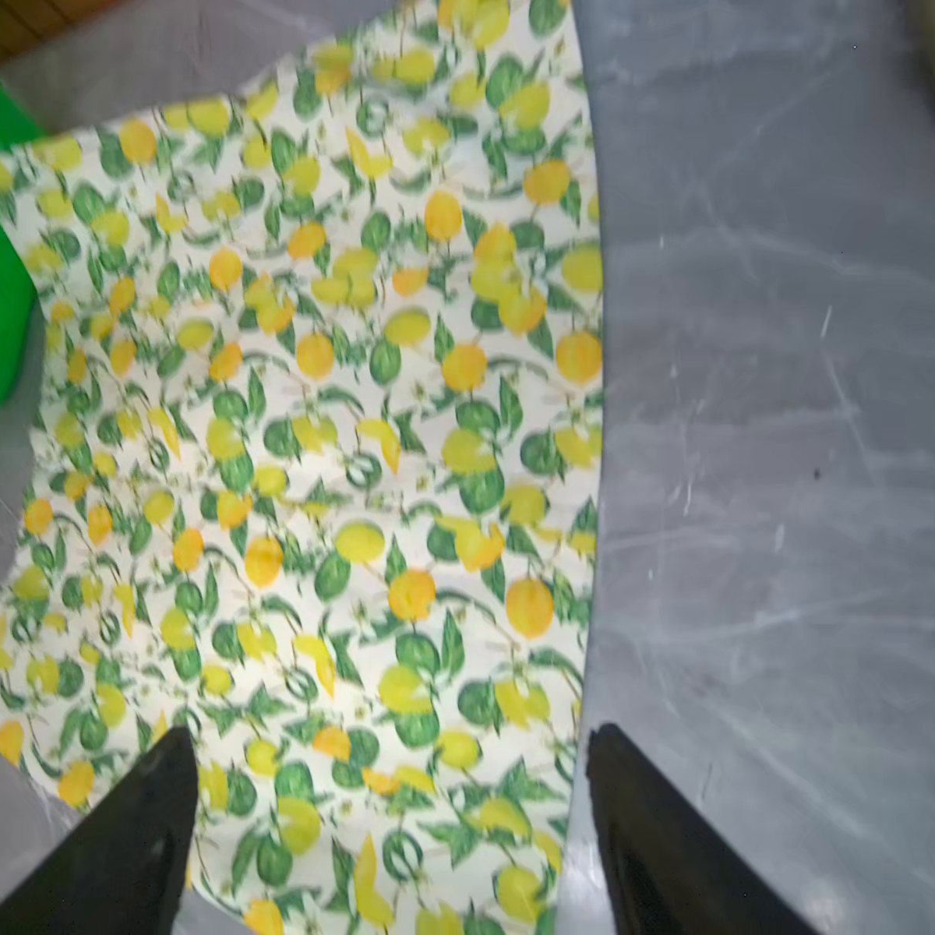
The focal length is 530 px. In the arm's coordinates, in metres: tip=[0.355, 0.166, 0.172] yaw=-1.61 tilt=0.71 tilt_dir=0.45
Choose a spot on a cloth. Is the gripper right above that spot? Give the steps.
Cloth: pixel (301, 573)
Where the gripper would land: (513, 621)
Offset right in the image: about -0.103 m
Offset up in the image: about 0.019 m
Image right, in the arm's axes = (cos(yaw), sin(yaw)) = (cos(-1.61), sin(-1.61)) = (-0.039, -0.999)
Image up, in the arm's axes = (-sin(yaw), cos(yaw)) = (0.999, -0.039)
Move = offset right * image right + offset up * image up = -0.103 * (-0.039, -0.999) + 0.019 * (0.999, -0.039) = (0.023, 0.102) m
New position = tip + move = (0.355, 0.166) + (0.023, 0.102) = (0.378, 0.268) m
Length of the move = sqrt(0.023^2 + 0.102^2) = 0.105 m
Lined up (within 0.02 m)? 0.105 >= 0.02, so no
